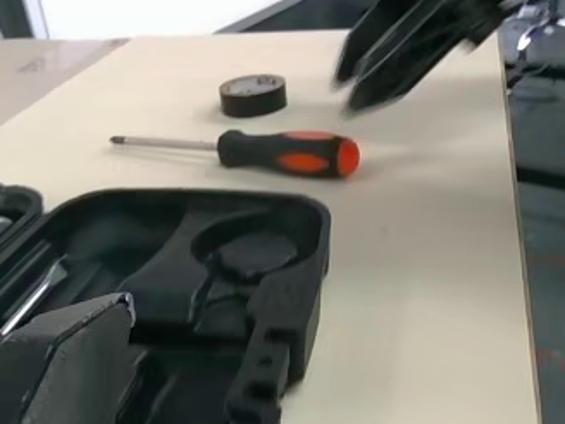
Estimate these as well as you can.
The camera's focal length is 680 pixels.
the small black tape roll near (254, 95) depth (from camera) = 50.1 centimeters.
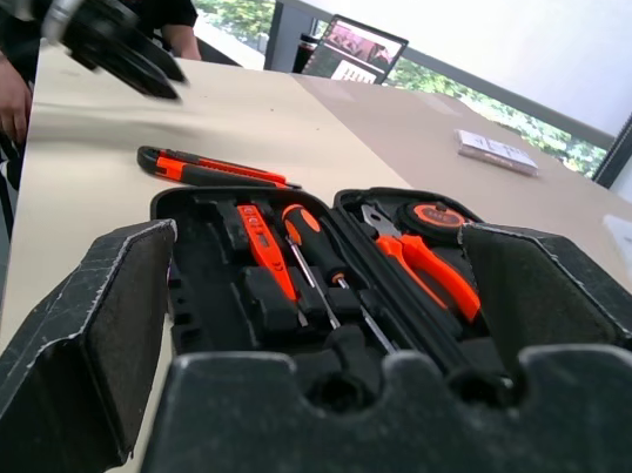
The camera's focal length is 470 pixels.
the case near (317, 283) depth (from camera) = 29.9 centimeters.
